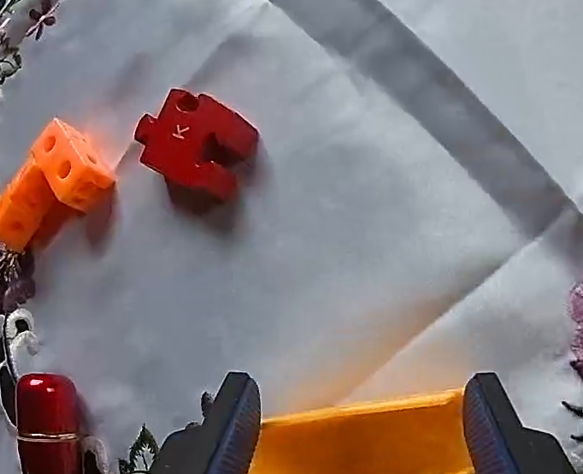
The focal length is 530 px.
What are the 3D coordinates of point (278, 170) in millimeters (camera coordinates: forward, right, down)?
(183, -5, -23)

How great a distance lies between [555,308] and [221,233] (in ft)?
0.37

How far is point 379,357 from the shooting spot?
0.492ft

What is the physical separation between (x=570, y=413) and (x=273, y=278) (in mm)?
101

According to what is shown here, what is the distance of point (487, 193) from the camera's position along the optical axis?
14.8 cm

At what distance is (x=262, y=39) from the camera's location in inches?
7.93

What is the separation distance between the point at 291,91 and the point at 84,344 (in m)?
0.13

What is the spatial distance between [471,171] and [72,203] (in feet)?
0.52

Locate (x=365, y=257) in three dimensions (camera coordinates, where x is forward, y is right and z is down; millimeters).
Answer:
(160, 23, 6)

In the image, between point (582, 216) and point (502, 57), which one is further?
point (502, 57)

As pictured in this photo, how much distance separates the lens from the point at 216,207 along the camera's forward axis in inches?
7.50

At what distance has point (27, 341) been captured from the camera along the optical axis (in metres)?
0.22

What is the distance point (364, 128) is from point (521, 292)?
74 millimetres

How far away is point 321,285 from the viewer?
0.539 ft

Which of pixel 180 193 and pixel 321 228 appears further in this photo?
pixel 180 193

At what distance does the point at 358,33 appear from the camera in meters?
0.18

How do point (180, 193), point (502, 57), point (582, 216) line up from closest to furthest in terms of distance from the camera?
point (582, 216)
point (502, 57)
point (180, 193)

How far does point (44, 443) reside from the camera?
0.18 m

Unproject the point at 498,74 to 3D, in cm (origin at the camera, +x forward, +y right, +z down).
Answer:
(15.5, 6.6, -5.3)

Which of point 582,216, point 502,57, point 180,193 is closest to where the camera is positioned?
point 582,216

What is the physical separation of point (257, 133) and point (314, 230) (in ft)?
0.15

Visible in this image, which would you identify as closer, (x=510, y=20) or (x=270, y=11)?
(x=510, y=20)

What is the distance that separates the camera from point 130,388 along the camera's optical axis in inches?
7.43
